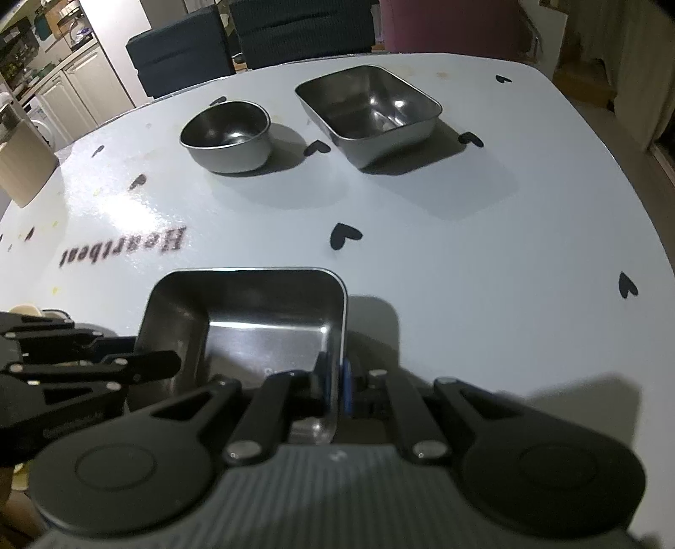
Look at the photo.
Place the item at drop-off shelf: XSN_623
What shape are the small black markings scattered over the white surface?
The small black markings are shaped like hearts.
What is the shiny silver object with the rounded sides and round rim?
A metal bowl
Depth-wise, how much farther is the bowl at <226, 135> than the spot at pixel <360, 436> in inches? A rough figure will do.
5 inches
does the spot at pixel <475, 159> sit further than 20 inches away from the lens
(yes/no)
no
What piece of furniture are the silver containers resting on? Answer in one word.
Table
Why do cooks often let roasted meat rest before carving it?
Resting helps the meat hold on to more of its juices when it is cut.
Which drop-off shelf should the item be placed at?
Shelf XSN_623
